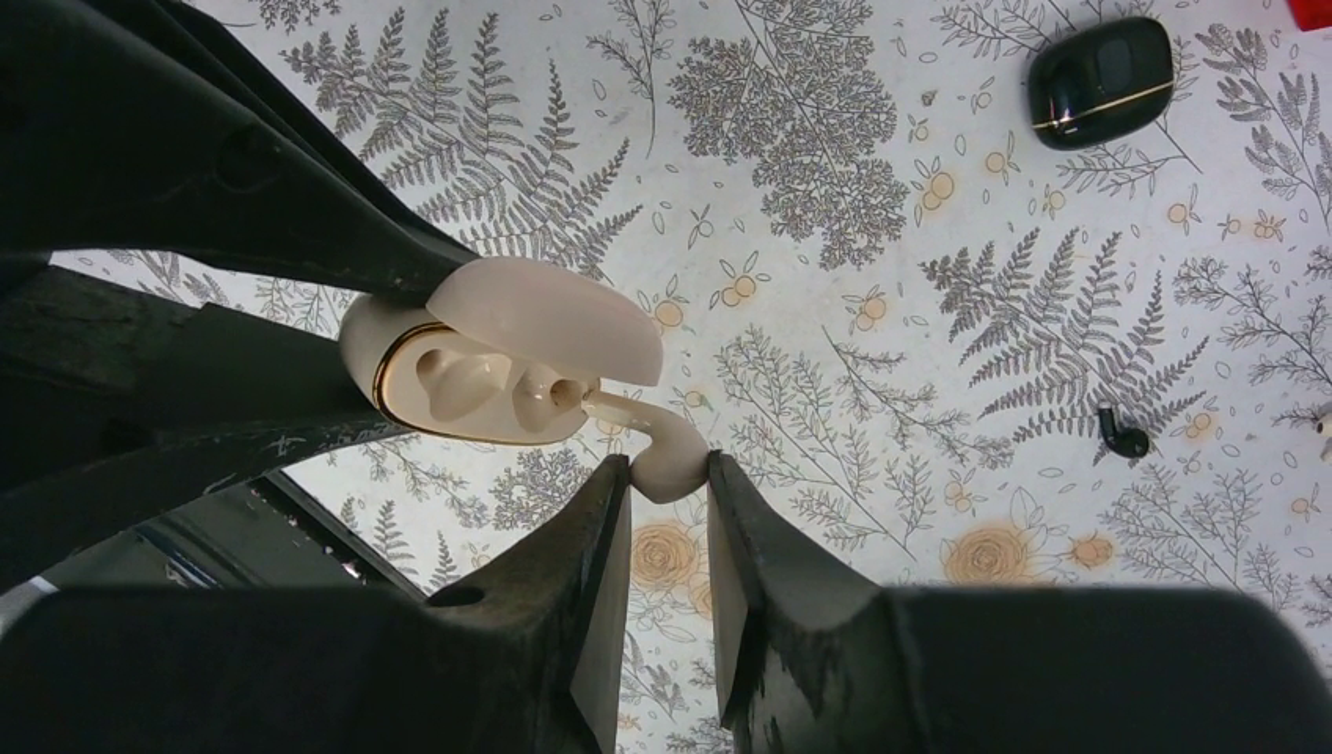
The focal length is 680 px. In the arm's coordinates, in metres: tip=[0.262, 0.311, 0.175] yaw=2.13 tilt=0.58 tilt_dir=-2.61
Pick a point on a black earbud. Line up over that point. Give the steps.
Black earbud: at (1125, 440)
Going straight down, the gripper lands at: (668, 468)
Offset right in the picture ≈ 0.220 m
Offset up in the picture ≈ -0.061 m (measured in the arm's xy plane; from this camera angle, the point appears above the landing spot)
Picture right, in the arm's axes = (cos(yaw), sin(yaw)) = (cos(2.13), sin(2.13)) = (-0.531, 0.848)
Picture up, in the arm's axes = (-sin(yaw), cos(yaw)) = (-0.848, -0.531)
Move = offset right × picture right + offset up × picture up = 0.220 × (-0.531, 0.848) + (-0.061) × (-0.848, -0.531) = (-0.065, 0.219) m
Goal = tip + move = (0.262, 0.311) + (-0.065, 0.219) = (0.197, 0.530) m
Distance to move = √((-0.065)² + 0.219²) = 0.228 m
Lined up already (within 0.02 m)? 0.228 ≥ 0.02, so no
